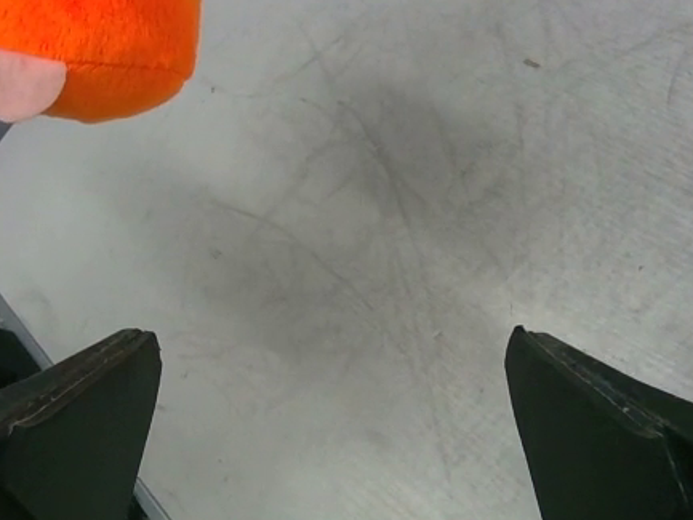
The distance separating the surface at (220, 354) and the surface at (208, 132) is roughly 169 millimeters.
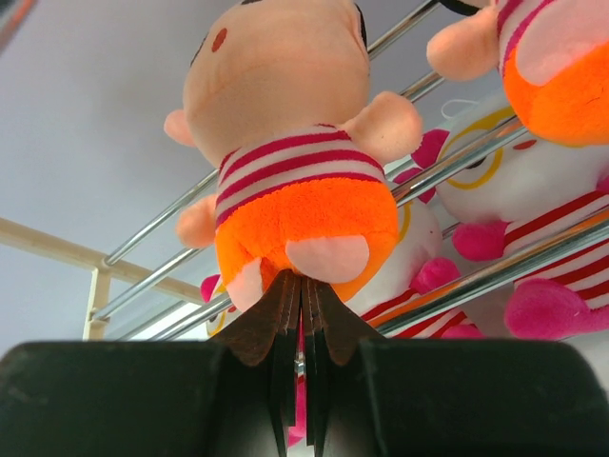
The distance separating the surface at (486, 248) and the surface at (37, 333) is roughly 743 millimeters.
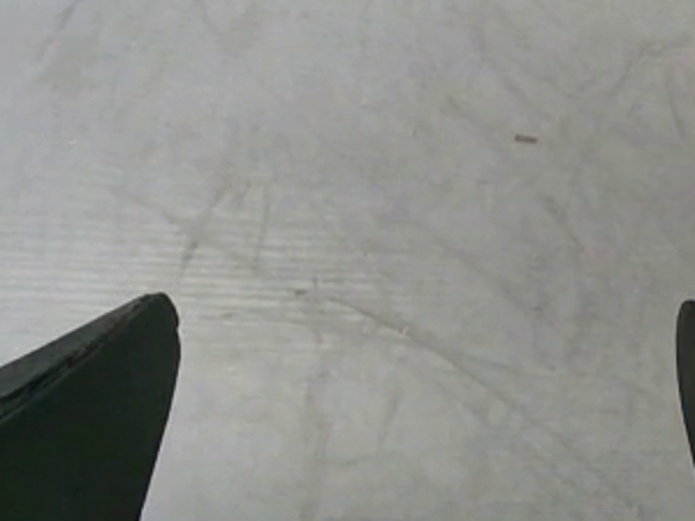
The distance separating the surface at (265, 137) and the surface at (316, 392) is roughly 109 millimeters.
